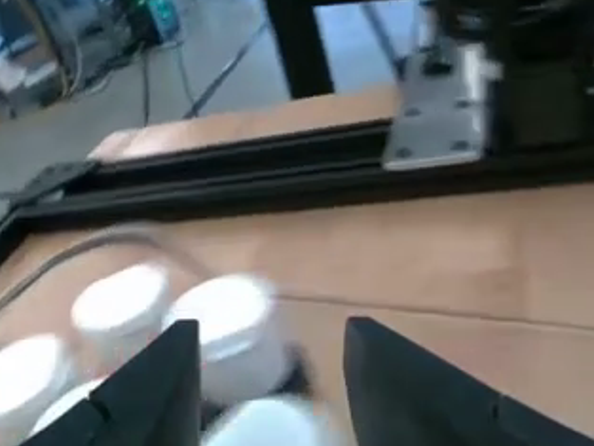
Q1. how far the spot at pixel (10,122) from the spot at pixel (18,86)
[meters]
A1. 0.584 m

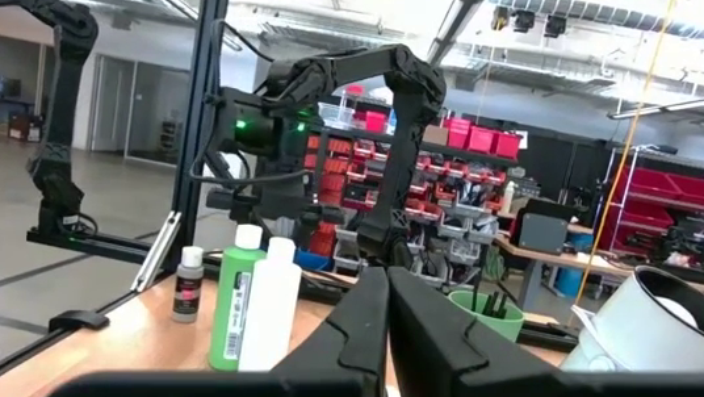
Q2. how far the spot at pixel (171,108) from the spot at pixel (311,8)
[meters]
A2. 1.789 m

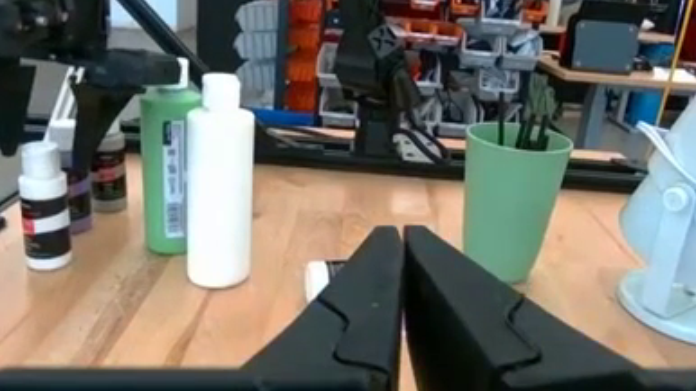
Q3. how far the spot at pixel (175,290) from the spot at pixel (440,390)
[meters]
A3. 0.403 m

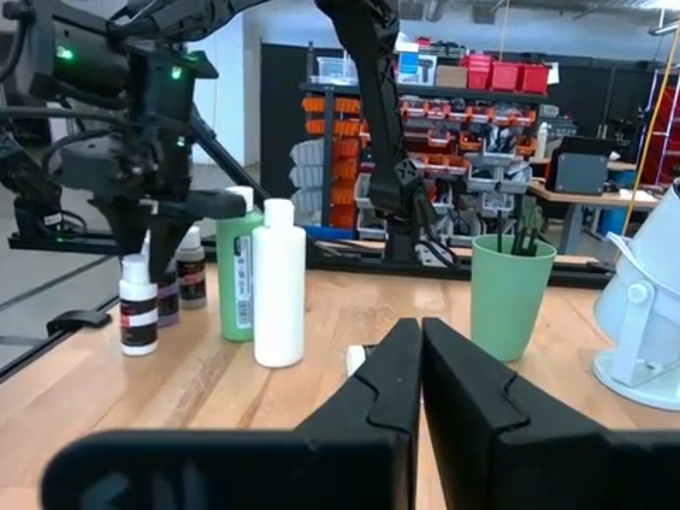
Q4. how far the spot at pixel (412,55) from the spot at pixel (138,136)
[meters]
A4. 1.983 m

